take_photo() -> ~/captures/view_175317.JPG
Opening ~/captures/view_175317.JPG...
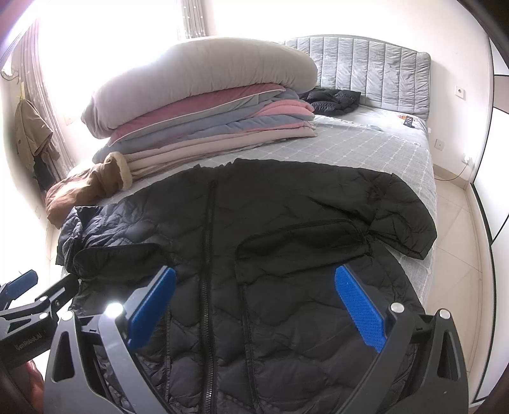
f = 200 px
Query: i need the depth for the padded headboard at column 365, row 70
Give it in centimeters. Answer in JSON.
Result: {"value_cm": 121.4}
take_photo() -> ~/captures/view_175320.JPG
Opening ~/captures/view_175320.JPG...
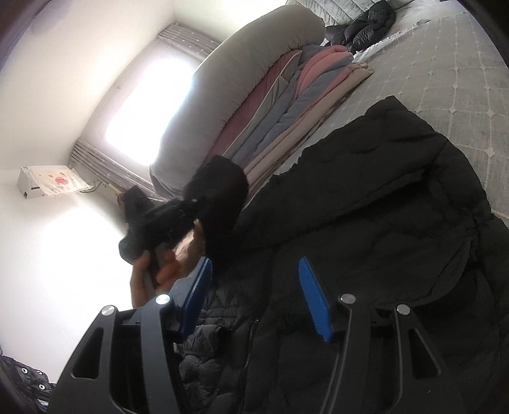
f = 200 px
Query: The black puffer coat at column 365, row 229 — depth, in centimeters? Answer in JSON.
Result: {"value_cm": 21.6}
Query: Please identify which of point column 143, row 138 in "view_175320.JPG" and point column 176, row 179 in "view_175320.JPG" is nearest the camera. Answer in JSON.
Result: {"value": "point column 176, row 179 in \"view_175320.JPG\""}
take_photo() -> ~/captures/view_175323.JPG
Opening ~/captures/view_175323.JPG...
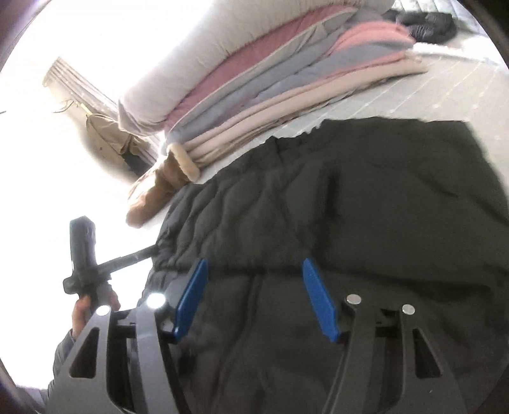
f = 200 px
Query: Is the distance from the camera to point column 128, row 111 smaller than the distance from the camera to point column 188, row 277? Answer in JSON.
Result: {"value": false}
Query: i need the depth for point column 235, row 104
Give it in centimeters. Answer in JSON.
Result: {"value_cm": 52.5}
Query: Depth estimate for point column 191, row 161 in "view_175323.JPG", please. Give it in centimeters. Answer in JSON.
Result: {"value_cm": 65.8}
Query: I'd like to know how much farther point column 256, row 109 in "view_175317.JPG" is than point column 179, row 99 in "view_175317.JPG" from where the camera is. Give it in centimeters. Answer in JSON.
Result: {"value_cm": 13.9}
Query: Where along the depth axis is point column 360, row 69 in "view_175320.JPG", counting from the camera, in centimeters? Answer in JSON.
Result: {"value_cm": 48.5}
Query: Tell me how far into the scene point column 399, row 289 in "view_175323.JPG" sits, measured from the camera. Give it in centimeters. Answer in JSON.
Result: {"value_cm": 14.0}
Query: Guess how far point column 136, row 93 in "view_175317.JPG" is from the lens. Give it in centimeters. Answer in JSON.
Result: {"value_cm": 49.9}
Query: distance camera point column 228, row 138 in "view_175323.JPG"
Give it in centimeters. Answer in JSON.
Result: {"value_cm": 59.0}
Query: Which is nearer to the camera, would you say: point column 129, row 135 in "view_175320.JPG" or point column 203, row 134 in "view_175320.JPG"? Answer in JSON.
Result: {"value": "point column 203, row 134 in \"view_175320.JPG\""}
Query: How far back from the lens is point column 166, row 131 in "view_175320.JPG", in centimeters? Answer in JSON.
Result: {"value_cm": 67.5}
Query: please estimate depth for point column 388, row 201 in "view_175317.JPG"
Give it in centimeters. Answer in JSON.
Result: {"value_cm": 37.0}
